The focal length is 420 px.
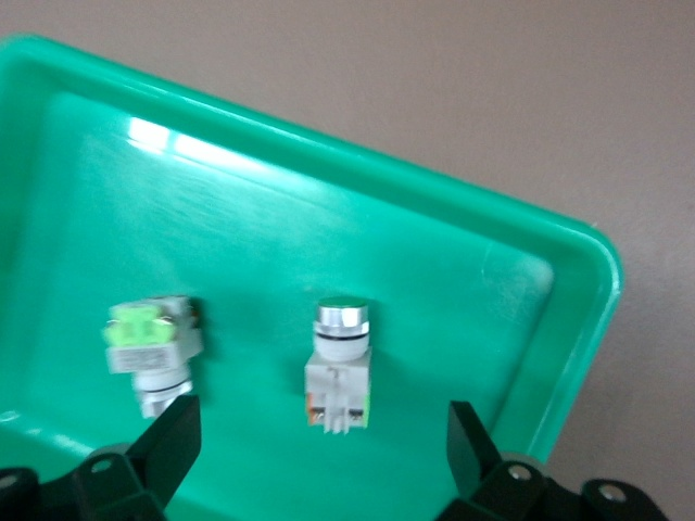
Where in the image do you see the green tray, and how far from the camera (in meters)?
(566,327), 0.212 meters

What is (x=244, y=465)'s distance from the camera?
0.251m

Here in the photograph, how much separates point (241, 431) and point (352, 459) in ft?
0.221

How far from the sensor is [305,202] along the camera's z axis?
227mm

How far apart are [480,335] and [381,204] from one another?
0.292 ft

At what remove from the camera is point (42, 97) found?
0.227 m

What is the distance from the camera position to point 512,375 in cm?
22.9

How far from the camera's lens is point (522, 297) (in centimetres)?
22.3

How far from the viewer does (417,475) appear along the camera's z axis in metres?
0.242

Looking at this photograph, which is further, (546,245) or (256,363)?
(256,363)

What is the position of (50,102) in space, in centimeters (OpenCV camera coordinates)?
(-16.6, -9.0, 23.0)

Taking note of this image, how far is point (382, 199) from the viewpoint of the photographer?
22.1 cm

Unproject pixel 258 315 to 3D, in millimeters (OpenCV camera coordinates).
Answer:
(-52, 28, 238)

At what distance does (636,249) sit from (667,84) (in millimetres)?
82

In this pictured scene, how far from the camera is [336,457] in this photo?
24.5 centimetres

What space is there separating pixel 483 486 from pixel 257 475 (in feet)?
0.625
